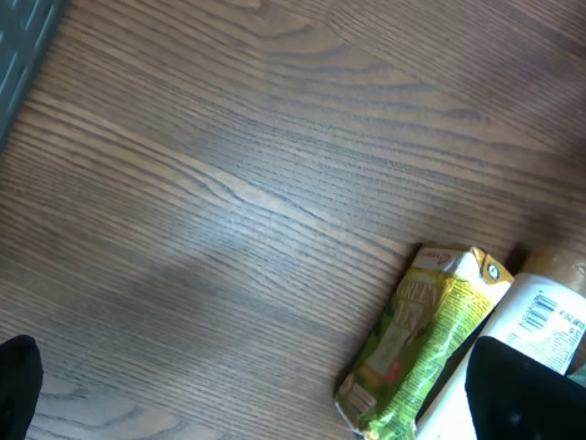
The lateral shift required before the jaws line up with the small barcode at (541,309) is 19.6cm to the right.
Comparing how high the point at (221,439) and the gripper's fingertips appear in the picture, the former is lower.
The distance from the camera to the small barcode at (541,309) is 26.8cm.
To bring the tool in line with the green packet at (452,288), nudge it right.
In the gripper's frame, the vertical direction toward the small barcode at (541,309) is down.
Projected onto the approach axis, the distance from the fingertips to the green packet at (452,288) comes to 12.8cm.
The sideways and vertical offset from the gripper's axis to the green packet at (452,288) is 12.3cm to the right and 7.4cm down.
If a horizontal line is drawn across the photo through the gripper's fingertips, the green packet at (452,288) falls above it.
